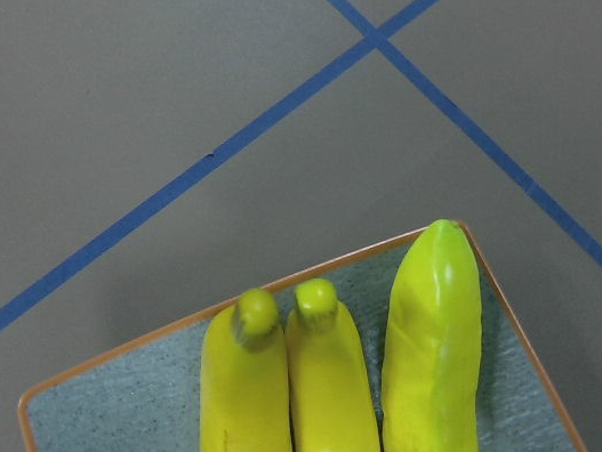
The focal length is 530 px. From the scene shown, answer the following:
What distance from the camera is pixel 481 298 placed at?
0.793 ft

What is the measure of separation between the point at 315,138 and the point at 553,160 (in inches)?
5.88

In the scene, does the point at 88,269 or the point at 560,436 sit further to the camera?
the point at 88,269

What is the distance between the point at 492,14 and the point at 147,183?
0.254m

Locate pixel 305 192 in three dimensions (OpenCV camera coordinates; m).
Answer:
(0.003, -0.020, 0.315)

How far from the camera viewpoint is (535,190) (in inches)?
12.89

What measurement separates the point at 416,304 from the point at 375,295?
0.033 metres

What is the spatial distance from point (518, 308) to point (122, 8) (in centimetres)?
30.5

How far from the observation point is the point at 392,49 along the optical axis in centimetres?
34.8

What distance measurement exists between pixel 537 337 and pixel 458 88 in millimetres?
161

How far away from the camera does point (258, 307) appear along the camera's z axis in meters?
0.161

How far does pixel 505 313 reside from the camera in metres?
0.241

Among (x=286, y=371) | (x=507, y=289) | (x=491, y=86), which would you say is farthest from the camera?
(x=491, y=86)

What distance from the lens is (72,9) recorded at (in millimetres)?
338

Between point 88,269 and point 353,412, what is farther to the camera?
point 88,269

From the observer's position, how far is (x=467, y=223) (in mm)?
317

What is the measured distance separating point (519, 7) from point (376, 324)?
258 millimetres

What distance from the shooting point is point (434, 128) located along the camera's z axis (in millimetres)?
334

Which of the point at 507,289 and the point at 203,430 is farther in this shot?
the point at 507,289

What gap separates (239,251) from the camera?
0.989 ft

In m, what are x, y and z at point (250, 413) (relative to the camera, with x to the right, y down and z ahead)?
(-0.018, 0.067, 0.188)

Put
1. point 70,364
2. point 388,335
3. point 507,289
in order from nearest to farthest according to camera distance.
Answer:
point 388,335, point 70,364, point 507,289

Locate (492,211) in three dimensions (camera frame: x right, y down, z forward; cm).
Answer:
(11.5, -0.9, 32.1)
